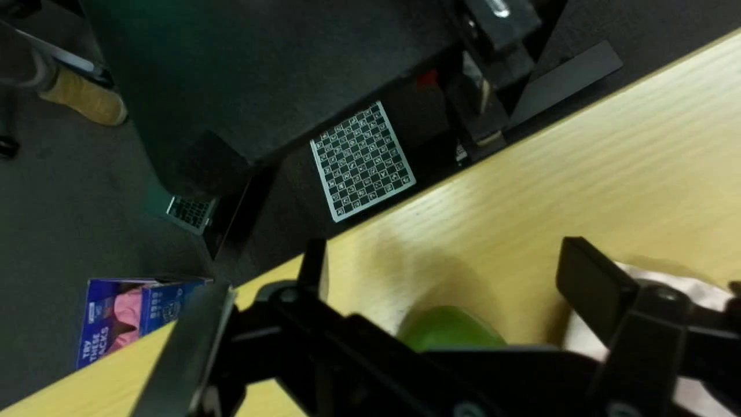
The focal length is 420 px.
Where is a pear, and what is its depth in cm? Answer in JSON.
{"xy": [454, 330], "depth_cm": 23.1}
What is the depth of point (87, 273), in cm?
120.0
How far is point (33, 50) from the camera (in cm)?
103.0
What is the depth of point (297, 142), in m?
0.196
